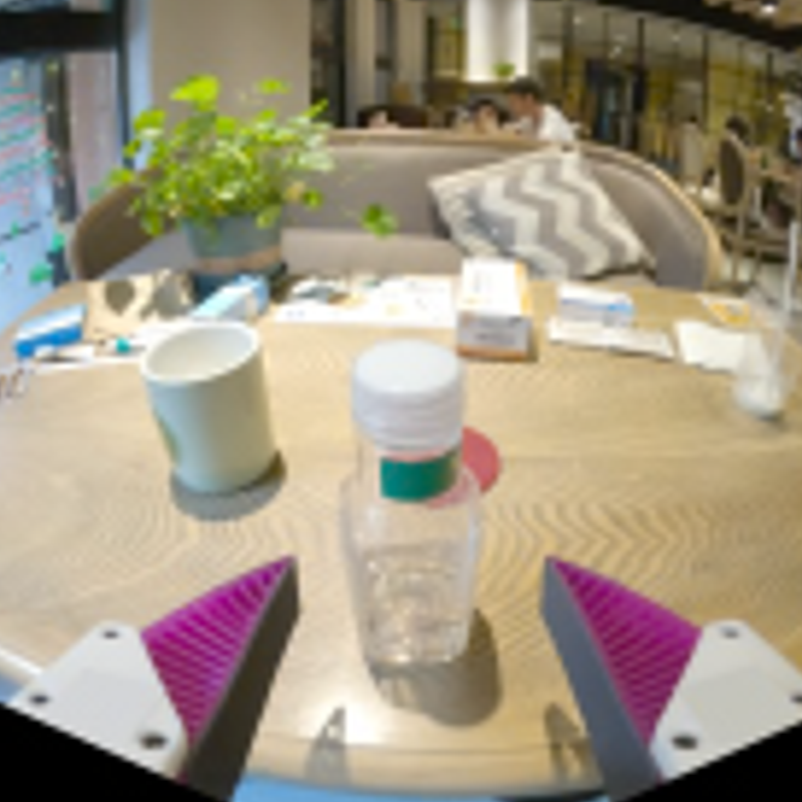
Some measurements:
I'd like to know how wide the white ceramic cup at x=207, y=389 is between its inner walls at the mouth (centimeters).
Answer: ~8 centimeters
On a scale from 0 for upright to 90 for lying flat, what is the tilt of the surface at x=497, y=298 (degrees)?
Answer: ~89 deg
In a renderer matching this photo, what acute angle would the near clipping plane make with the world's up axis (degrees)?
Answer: ~35 deg
